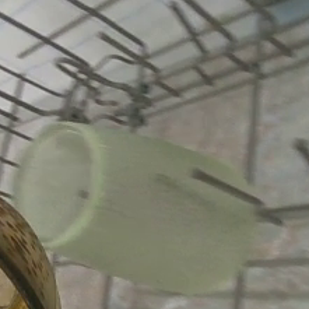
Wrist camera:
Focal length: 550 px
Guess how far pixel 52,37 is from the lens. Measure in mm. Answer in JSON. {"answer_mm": 534}
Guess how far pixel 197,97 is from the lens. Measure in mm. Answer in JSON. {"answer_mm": 444}
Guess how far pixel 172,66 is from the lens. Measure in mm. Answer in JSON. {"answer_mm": 473}
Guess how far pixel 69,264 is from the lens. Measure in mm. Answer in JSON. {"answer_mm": 480}
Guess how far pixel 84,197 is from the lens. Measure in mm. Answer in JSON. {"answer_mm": 232}
